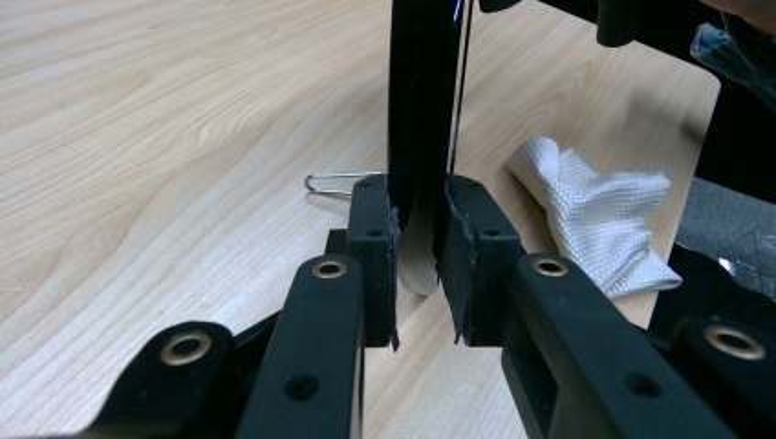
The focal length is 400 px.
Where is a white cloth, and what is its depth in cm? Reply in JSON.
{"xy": [597, 205], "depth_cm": 22.2}
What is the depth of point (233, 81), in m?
0.294
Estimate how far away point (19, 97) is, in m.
0.254
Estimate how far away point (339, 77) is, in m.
0.317
